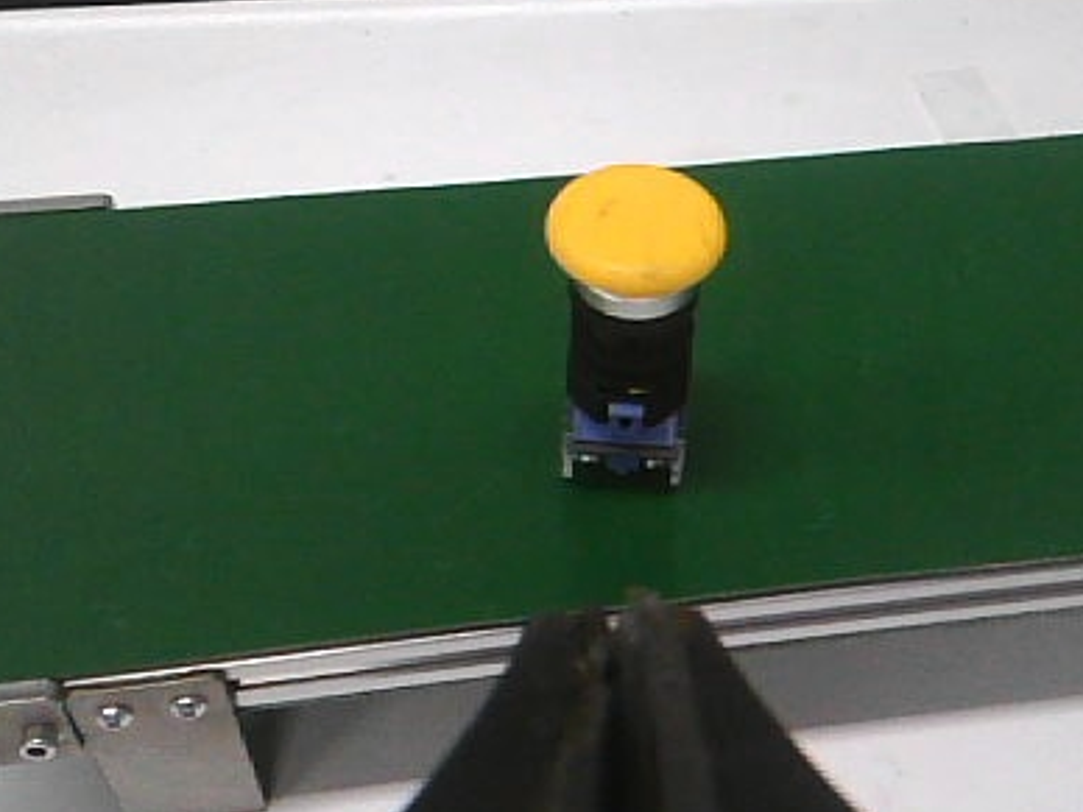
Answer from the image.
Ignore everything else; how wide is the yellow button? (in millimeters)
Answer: 36 millimeters
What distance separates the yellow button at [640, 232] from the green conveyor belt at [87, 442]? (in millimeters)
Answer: 154 millimeters
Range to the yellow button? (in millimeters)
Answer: 276 millimeters
